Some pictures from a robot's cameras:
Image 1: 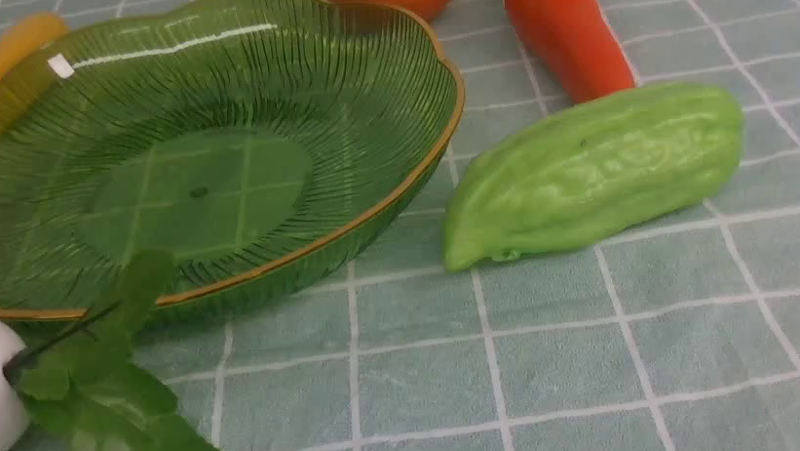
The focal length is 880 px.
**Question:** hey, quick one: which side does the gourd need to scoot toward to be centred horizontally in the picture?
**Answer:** Left.

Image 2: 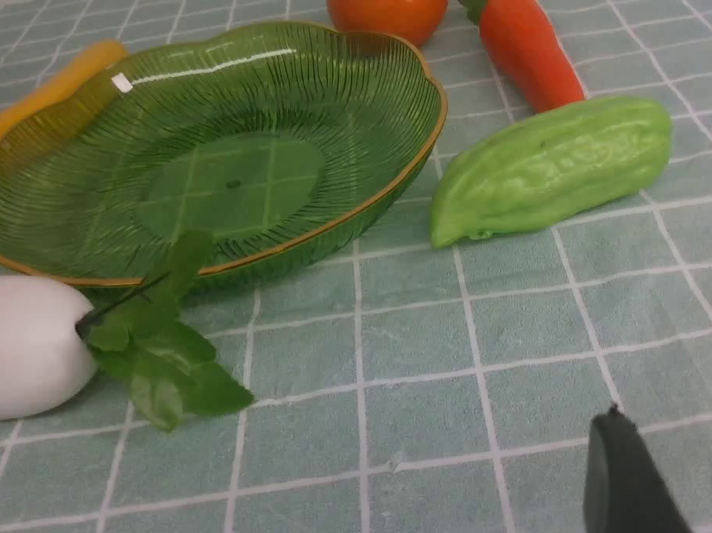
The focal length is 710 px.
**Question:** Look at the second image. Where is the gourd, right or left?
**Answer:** Right.

